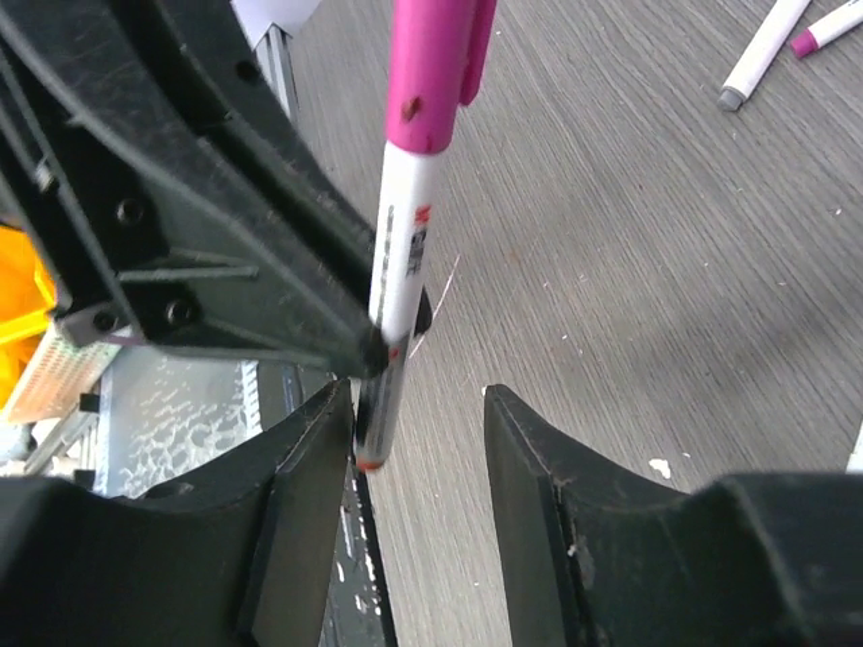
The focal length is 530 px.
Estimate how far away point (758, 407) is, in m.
0.222
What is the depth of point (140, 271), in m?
0.138
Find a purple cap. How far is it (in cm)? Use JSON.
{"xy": [804, 43], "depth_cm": 23.4}
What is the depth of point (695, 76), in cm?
27.3
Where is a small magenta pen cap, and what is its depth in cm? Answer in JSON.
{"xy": [441, 37], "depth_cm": 7.1}
